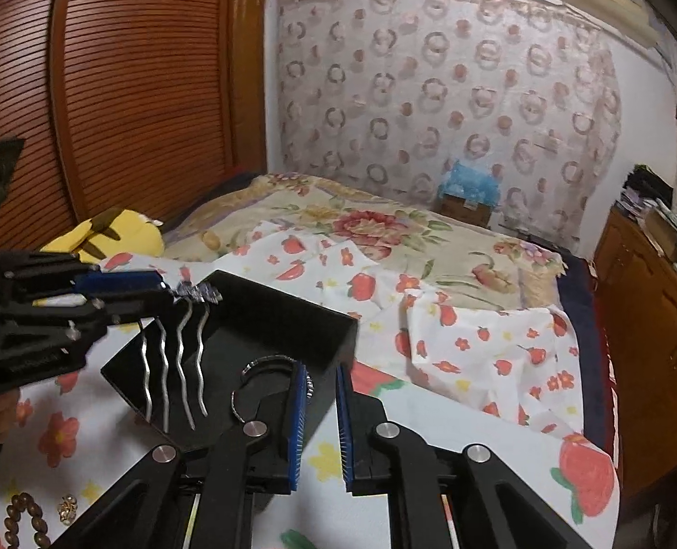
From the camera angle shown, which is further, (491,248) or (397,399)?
(491,248)

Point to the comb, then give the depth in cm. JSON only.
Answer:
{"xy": [178, 354], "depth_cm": 19.8}

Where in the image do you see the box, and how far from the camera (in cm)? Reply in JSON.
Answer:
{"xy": [284, 326], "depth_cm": 21.6}

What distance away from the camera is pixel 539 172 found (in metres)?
1.422

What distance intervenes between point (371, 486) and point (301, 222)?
1.043 meters

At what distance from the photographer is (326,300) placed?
65.7cm

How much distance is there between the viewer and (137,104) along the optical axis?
2.228ft

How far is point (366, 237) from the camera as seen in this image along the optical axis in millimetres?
1008

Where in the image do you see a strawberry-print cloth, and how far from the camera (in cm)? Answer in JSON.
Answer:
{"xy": [465, 351], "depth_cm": 56.5}

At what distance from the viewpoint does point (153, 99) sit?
0.727 m

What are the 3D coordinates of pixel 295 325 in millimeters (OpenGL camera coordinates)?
(-31, -37, -211)

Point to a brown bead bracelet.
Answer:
(23, 526)

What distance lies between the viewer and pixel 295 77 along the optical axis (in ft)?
5.783

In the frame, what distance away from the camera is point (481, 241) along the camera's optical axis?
1.026 metres

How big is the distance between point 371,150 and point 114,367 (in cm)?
198.3

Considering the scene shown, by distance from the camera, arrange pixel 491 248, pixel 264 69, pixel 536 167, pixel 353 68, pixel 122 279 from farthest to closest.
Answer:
pixel 264 69 > pixel 353 68 > pixel 536 167 > pixel 491 248 > pixel 122 279

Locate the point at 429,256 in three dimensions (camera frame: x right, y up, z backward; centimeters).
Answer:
(30.0, 6.4, -93.9)

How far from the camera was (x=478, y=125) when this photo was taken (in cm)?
149.7

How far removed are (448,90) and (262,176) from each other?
123.7 cm

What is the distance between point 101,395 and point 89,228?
547 mm

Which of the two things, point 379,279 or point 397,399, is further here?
point 379,279

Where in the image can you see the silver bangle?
(251, 374)
